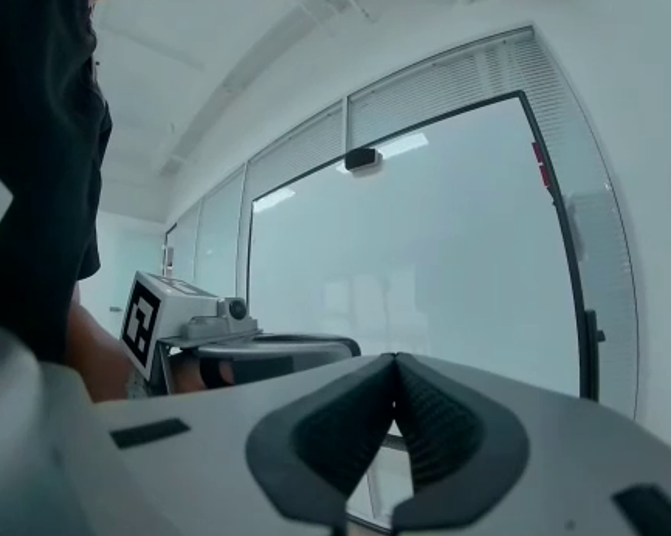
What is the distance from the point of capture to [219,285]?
7.177 feet

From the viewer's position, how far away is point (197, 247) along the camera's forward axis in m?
2.697

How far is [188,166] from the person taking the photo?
3413 mm

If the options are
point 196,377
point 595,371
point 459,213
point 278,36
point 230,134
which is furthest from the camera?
point 230,134

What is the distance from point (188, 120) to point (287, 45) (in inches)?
67.89

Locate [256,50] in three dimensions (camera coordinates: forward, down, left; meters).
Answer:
(1.874, -2.179, 0.960)

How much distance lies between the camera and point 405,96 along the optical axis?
1.025 meters

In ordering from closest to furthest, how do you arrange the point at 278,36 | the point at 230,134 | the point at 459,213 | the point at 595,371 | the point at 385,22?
the point at 595,371
the point at 459,213
the point at 385,22
the point at 278,36
the point at 230,134

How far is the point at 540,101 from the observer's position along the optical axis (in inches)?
22.90

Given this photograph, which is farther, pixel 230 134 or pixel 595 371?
pixel 230 134

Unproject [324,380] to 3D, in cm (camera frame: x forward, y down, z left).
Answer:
(8.5, 4.1, 0.5)

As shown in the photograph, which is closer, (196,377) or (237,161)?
(196,377)

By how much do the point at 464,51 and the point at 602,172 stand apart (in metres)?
0.929

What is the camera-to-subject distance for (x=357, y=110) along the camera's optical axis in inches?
48.81

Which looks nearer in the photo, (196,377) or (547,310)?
(196,377)

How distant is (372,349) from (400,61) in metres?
1.503

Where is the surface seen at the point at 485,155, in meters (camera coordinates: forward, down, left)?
(0.480, -0.291, -0.380)

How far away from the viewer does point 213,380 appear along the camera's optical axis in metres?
0.168

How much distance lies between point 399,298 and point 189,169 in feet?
12.935

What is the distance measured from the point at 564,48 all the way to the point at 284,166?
1822mm

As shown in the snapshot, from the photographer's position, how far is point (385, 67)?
1.094m

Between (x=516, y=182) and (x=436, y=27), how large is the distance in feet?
4.256

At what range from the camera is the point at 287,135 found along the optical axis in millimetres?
1659
